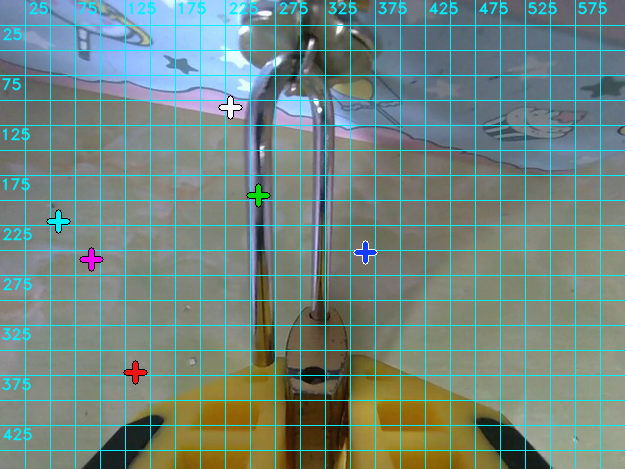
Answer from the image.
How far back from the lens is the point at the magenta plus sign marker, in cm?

About 9.9 centimeters.

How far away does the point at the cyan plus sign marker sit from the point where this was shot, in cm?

Around 9.9 centimeters.

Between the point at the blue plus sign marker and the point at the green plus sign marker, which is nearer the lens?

Should be the point at the green plus sign marker.

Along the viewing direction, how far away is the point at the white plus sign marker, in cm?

I'd say 10.2 centimeters.

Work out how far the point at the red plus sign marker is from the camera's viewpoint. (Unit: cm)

I'd say 9.8 centimeters.

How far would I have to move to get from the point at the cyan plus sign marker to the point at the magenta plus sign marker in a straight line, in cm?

1.3 centimeters

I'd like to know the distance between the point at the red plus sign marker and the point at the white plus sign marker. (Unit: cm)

Around 7.3 centimeters.

